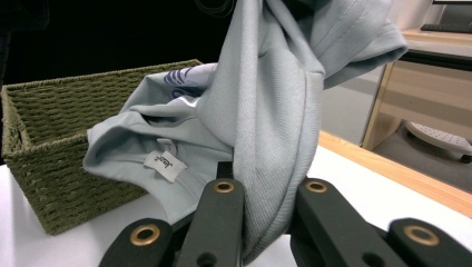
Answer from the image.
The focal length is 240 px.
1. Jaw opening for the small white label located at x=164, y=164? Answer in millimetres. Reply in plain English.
14 mm wide.
